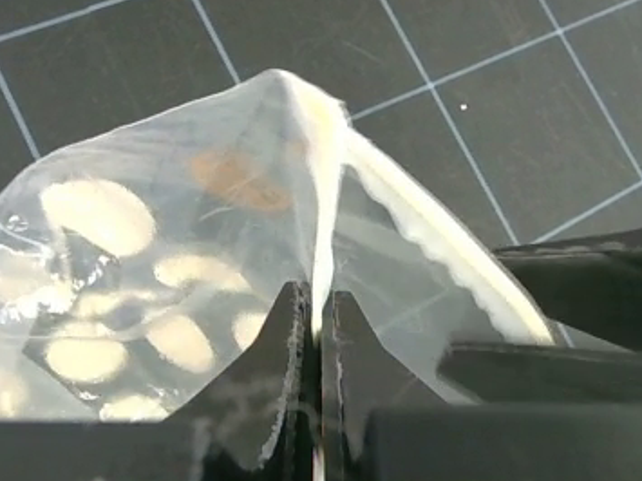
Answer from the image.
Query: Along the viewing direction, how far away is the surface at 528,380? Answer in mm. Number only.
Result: 154
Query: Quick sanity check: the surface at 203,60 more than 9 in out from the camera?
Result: yes
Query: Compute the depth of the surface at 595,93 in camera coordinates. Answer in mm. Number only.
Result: 439
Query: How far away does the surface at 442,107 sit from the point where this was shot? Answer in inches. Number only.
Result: 16.0
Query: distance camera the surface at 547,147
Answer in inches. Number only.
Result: 16.6
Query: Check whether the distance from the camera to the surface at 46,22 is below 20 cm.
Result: no
